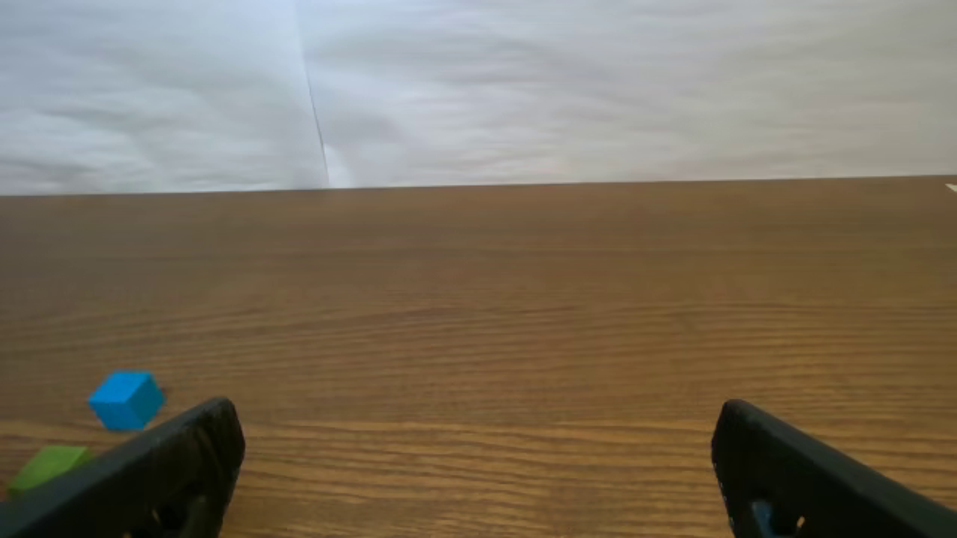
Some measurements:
Robot: what's my move to the green cube at (57, 458) in my own frame, on all axes? Answer in centimetres.
left by 23.1, down by 14.1 and forward by 10.9

If the gripper were to line up with the blue cube at (127, 396), would it shift left or right?
left

In the direction the gripper is pointing, how far off is the blue cube at (127, 396)? Answer in centimetres. Number only.
15.8

